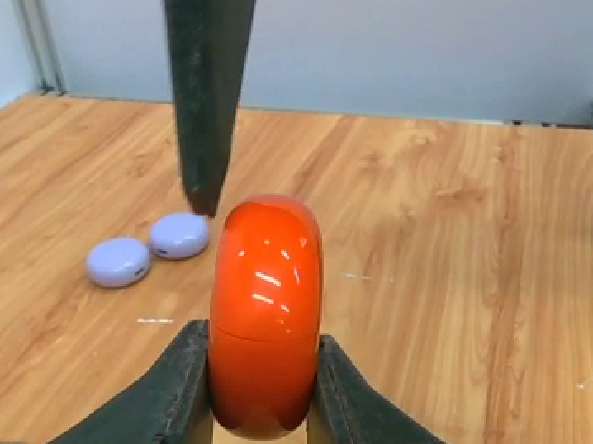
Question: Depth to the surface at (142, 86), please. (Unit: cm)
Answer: 91.7 centimeters

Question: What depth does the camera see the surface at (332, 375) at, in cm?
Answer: 11.0 centimeters

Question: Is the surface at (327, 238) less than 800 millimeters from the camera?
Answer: Yes

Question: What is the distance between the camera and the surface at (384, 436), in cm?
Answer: 8.5 centimeters

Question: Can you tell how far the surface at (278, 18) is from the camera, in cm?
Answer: 80.3 centimeters

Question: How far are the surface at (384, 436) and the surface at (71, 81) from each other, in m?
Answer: 0.964 meters

